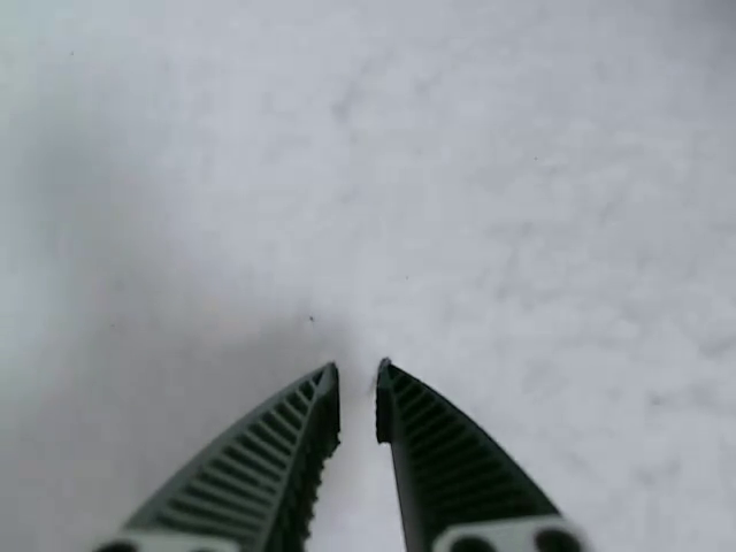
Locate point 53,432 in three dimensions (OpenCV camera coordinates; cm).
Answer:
(-8.6, 4.2, 14.2)

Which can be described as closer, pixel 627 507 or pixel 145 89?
pixel 627 507

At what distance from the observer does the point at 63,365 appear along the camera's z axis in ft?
0.480

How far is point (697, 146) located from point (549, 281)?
6.2 cm

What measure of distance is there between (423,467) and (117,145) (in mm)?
135

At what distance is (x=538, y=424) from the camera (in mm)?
138

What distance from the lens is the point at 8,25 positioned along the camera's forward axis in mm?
175

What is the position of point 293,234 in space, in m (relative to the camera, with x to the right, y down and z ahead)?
(-0.022, -0.013, 0.153)

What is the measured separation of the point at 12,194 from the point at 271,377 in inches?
3.92

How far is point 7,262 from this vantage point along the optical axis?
0.507 ft

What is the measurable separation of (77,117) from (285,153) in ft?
0.224

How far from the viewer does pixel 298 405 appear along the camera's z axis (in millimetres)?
112

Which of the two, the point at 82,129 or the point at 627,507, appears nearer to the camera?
the point at 627,507

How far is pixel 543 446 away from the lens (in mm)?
136

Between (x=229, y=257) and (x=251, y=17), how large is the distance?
0.082 metres

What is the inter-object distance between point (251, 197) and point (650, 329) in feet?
0.392

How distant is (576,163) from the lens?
155 mm

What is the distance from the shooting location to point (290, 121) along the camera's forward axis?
162mm

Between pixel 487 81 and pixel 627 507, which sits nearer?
pixel 627 507

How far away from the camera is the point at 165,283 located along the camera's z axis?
5.95 inches

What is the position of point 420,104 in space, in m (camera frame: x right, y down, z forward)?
(0.016, -0.054, 0.162)
